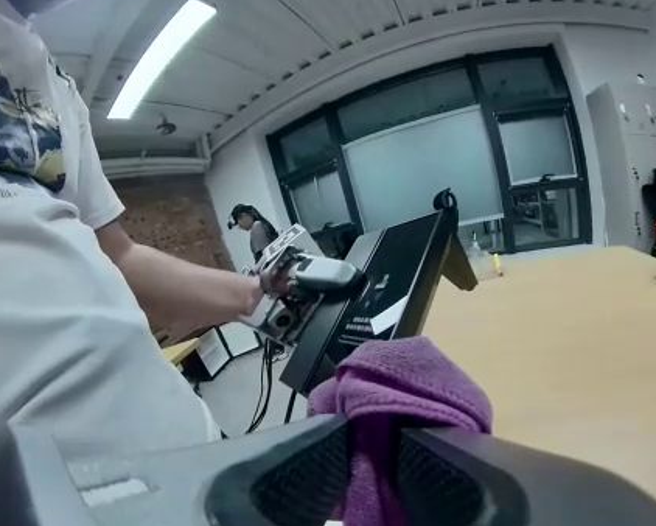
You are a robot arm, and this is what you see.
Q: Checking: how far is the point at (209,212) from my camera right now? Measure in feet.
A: 11
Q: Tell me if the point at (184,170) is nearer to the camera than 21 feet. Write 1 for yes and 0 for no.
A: 1
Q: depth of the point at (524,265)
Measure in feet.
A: 2
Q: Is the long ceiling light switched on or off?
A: Switched on
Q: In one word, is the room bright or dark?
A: Bright
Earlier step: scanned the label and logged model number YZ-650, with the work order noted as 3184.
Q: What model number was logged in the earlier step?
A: YZ-650
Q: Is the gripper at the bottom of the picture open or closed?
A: The gripper is closed on a purple cloth.
